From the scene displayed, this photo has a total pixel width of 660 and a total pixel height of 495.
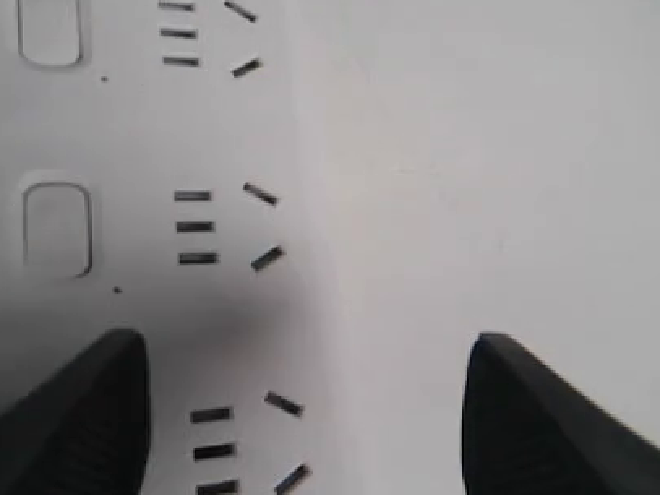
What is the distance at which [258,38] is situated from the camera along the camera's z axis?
0.17 metres

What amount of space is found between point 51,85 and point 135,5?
2.6cm

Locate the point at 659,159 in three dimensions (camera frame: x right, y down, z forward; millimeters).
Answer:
(105, -28, 260)

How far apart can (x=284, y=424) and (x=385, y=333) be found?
0.186 ft

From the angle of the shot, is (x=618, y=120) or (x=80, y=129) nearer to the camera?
(x=80, y=129)

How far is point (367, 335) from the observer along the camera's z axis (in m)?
0.20

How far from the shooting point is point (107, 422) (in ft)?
0.32

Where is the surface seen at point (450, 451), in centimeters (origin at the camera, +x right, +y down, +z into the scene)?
(3.0, 5.1, 20.4)

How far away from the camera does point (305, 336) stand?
0.16 meters

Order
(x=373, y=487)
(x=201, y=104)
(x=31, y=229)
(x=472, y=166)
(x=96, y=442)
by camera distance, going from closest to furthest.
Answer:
(x=96, y=442)
(x=31, y=229)
(x=201, y=104)
(x=373, y=487)
(x=472, y=166)

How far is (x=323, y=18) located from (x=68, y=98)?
0.292 ft

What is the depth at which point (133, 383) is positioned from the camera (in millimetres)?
108

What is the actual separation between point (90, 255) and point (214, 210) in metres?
0.03

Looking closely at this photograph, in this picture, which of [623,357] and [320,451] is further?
[623,357]

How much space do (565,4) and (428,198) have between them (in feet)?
0.30

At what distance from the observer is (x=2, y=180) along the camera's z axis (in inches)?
5.65

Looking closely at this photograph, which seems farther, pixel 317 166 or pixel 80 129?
pixel 317 166

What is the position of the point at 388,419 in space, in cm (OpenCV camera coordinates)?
(1.4, 4.2, 19.9)

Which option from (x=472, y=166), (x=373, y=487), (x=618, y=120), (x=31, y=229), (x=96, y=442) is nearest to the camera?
(x=96, y=442)

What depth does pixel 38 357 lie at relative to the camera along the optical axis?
0.453 feet

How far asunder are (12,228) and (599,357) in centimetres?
16.3

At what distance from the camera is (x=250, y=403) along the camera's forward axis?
15.2 cm

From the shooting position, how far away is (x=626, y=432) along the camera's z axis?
91 mm
